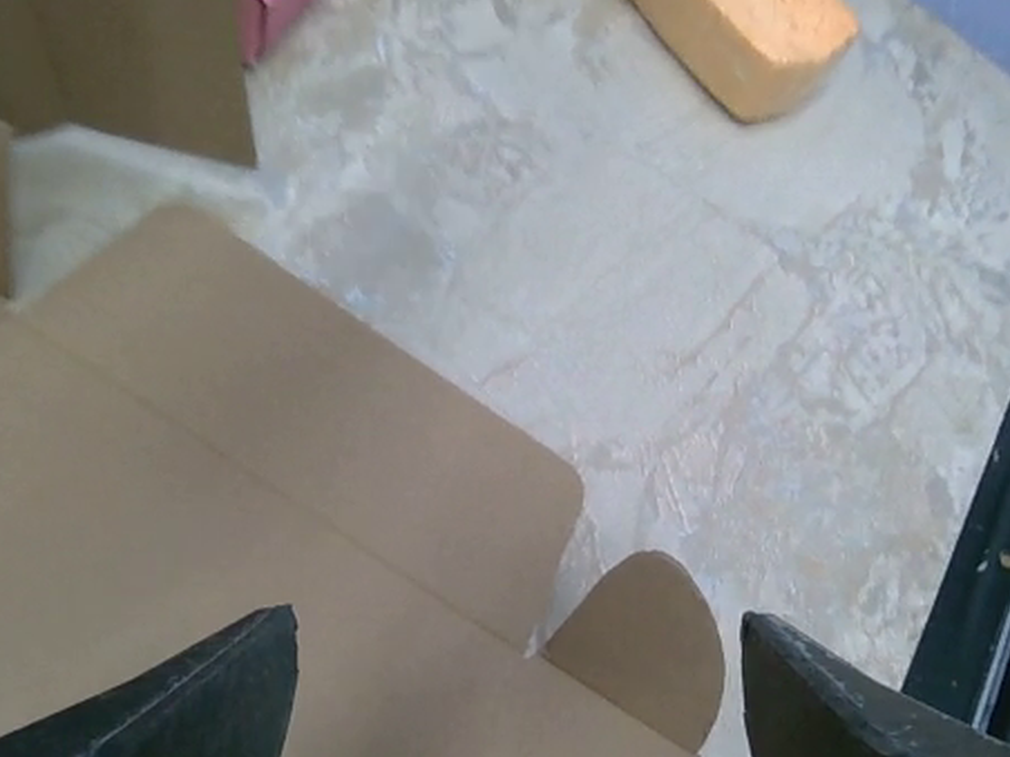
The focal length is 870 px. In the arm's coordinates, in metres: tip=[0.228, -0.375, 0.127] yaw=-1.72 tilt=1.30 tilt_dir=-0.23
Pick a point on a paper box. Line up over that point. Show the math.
Paper box: pixel (86, 478)
Spot straight below the gripper: (423, 735)
Offset right in the image ≈ -0.098 m
Offset up in the image ≈ 0.063 m
Image right, in the arm's axes = (cos(yaw), sin(yaw)) = (cos(-1.72), sin(-1.72)) = (-0.149, -0.989)
Image up, in the arm's axes = (-sin(yaw), cos(yaw)) = (0.989, -0.149)
Move = offset right * image right + offset up * image up = -0.098 * (-0.149, -0.989) + 0.063 * (0.989, -0.149) = (0.077, 0.088) m
Target = tip + move = (0.228, -0.375) + (0.077, 0.088) = (0.305, -0.287) m
Distance to move = sqrt(0.077^2 + 0.088^2) = 0.117 m
Lined up before the move (within 0.02 m)? 0.117 >= 0.02, so no
